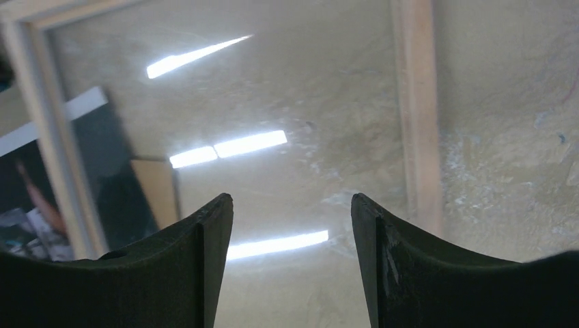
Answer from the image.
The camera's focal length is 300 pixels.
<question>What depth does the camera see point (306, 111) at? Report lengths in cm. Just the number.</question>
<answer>22.2</answer>
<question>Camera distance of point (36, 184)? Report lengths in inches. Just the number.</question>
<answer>12.5</answer>
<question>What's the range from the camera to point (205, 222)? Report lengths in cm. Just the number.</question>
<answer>10.4</answer>
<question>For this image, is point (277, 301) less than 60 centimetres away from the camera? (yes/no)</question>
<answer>yes</answer>
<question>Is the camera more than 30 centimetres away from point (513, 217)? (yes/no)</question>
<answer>no</answer>
